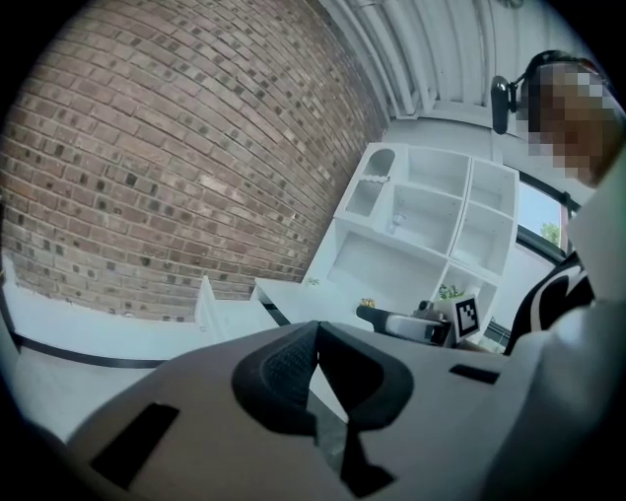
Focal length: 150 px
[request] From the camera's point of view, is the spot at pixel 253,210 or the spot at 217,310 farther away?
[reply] That would be the spot at pixel 253,210.
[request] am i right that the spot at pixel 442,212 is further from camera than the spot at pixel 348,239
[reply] no
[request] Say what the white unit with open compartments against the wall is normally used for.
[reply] It is normally used for storing and displaying things.
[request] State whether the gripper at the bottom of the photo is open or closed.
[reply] The gripper's dark jaws look closed or nearly so, with their tips meeting.
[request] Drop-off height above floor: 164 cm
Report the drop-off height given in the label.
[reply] The drop-off height is 164 cm.
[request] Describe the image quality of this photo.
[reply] The photo is slightly soft and hazy, with strong fisheye distortion and dark corners.
